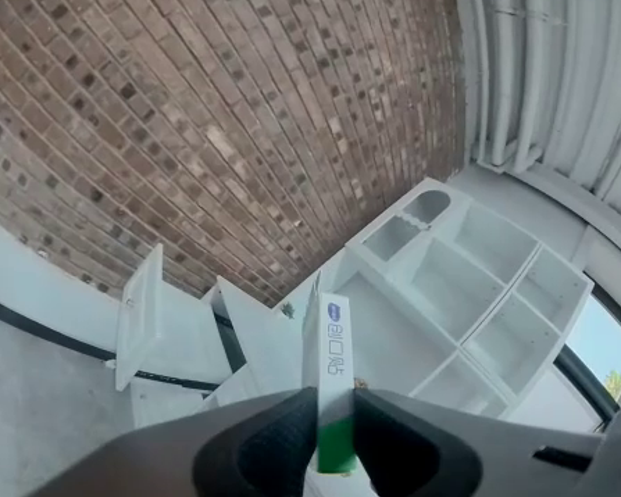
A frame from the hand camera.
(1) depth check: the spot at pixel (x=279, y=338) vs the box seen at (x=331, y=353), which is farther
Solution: The spot at pixel (x=279, y=338)
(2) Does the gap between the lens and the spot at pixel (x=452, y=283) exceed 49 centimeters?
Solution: Yep
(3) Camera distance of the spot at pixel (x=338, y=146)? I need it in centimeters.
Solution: 90.5 centimeters
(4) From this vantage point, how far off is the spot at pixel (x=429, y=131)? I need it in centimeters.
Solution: 110.3 centimeters
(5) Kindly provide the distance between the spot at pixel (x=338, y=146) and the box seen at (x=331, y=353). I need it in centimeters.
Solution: 95.7 centimeters
